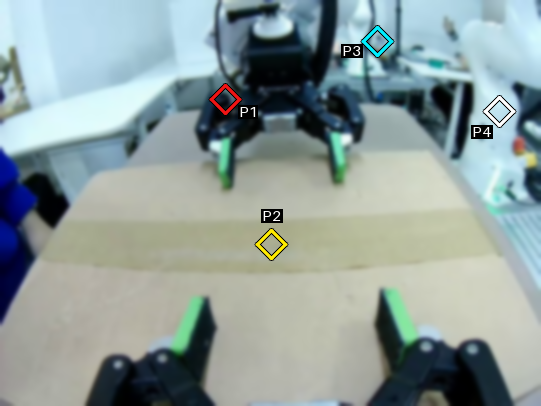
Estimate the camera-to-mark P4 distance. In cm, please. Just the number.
47.4
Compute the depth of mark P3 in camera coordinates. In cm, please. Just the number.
200.3
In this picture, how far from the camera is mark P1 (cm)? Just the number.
28.2
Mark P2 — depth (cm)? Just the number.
20.0
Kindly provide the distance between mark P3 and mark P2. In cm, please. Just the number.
236.2
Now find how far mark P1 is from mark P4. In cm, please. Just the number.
54.8
